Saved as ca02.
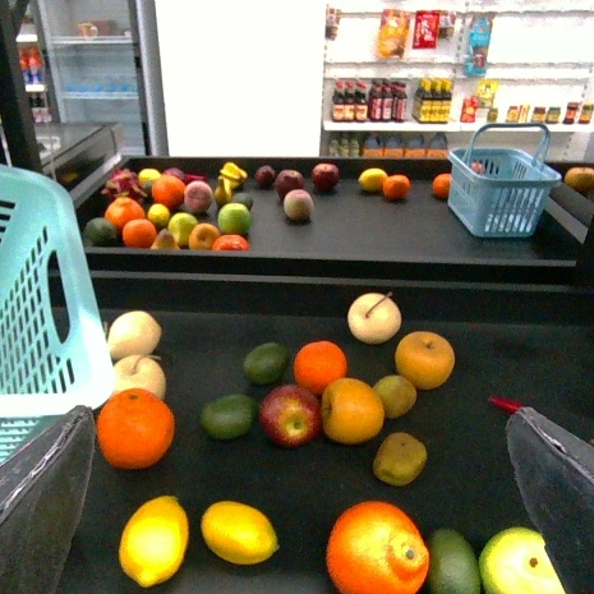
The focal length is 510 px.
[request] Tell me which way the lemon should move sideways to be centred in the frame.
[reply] Right
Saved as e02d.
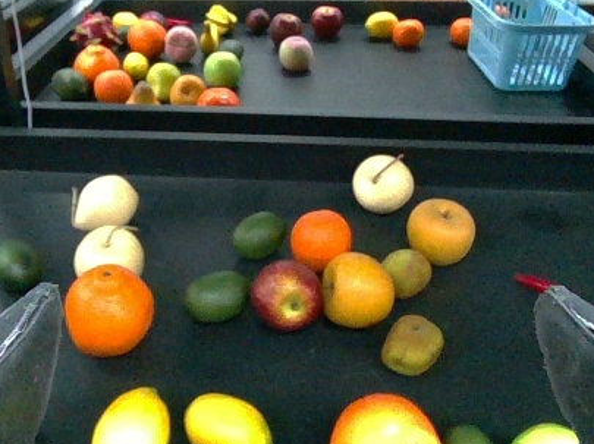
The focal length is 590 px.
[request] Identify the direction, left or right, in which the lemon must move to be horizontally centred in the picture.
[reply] Right
